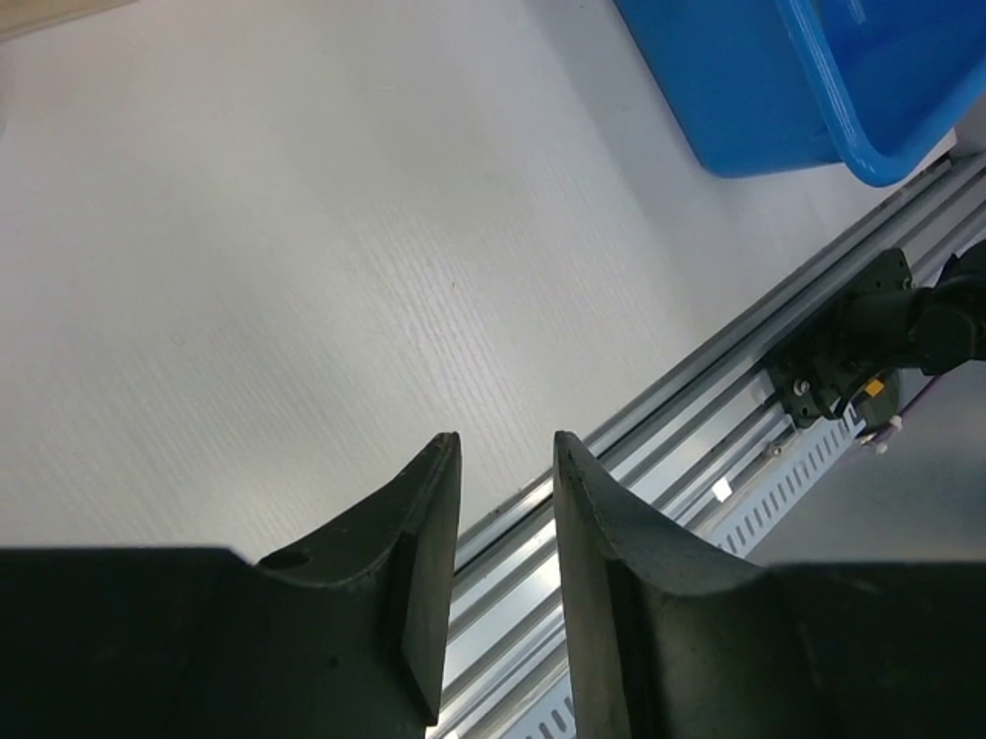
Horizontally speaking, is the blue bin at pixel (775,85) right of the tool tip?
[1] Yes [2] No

1

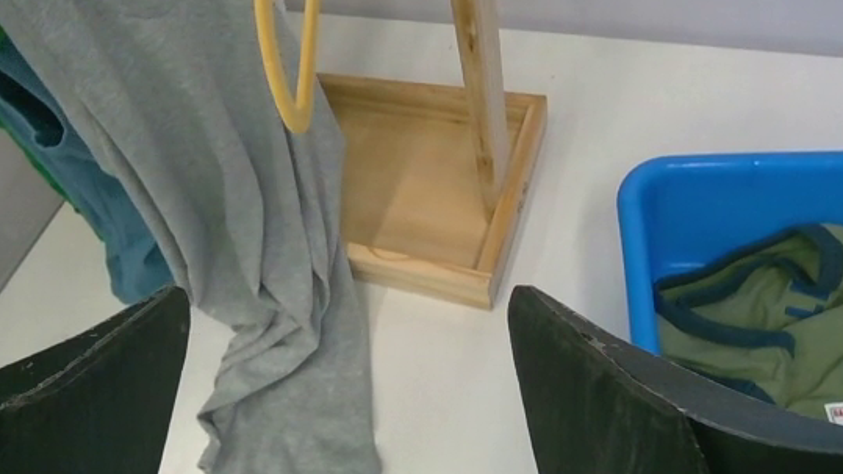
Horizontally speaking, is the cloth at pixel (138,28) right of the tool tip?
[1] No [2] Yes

1

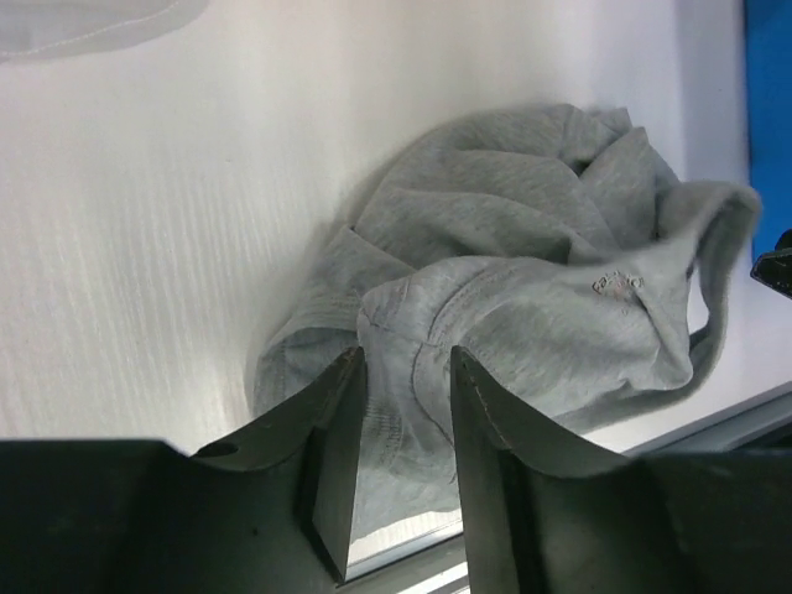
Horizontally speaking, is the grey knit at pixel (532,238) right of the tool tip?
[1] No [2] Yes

2

